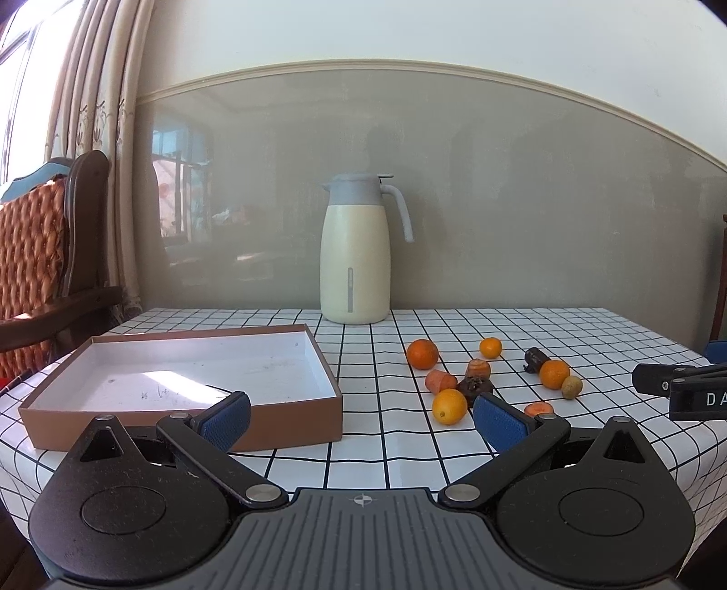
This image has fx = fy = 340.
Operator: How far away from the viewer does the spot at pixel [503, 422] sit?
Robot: Approx. 10.9 cm.
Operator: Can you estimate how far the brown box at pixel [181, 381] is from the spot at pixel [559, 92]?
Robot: Approx. 97.3 cm.
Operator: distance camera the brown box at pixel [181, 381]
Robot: Approx. 36.9 cm.
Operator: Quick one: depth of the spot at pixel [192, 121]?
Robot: Approx. 62.8 cm.
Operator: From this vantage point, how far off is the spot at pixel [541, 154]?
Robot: Approx. 64.8 cm.
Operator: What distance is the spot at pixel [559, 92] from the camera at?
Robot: Approx. 60.1 cm.
